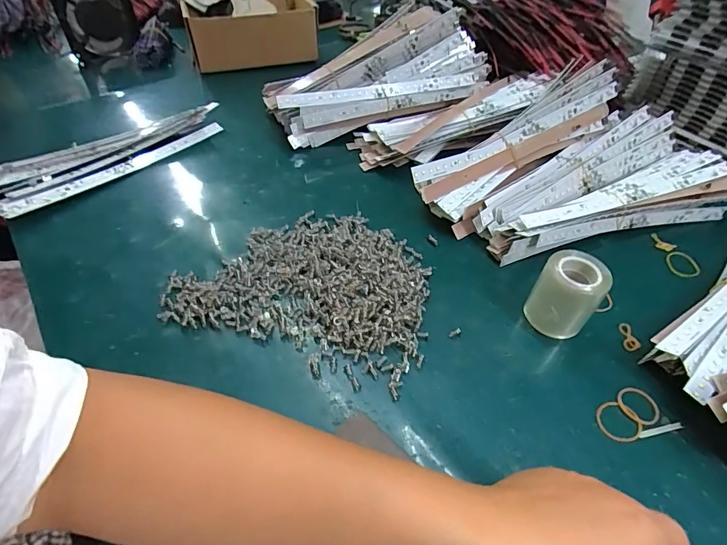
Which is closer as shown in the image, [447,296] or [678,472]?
[678,472]

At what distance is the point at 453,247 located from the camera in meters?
0.474

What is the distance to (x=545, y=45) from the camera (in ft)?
2.019

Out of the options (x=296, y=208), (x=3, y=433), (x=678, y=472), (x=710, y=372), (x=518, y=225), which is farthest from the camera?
(x=296, y=208)

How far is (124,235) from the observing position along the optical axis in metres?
0.458

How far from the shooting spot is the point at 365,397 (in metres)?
0.343

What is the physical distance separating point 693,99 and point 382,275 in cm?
49.4

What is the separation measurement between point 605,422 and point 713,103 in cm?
46.9

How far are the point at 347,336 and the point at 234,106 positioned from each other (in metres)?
0.468

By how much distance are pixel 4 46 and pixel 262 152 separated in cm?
65.1

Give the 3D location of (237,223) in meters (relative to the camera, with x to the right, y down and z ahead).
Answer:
(-0.144, -0.055, 0.484)

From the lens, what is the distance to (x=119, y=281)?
0.412 m

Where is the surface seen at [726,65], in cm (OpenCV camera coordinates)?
(44.3, -25.2, 51.7)

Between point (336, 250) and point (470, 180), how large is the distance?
0.584 feet

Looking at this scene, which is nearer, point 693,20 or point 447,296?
point 447,296

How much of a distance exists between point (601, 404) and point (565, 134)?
337mm

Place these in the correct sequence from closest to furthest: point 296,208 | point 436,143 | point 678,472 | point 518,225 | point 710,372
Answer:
1. point 678,472
2. point 710,372
3. point 518,225
4. point 296,208
5. point 436,143

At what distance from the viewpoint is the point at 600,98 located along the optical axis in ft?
1.757

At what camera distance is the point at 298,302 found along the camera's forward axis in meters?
0.397

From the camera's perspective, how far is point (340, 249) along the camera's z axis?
43.7 centimetres

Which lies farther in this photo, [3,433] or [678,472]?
[678,472]

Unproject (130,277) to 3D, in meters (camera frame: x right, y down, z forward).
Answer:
(-0.230, 0.005, 0.418)

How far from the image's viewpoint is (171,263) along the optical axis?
0.434 metres
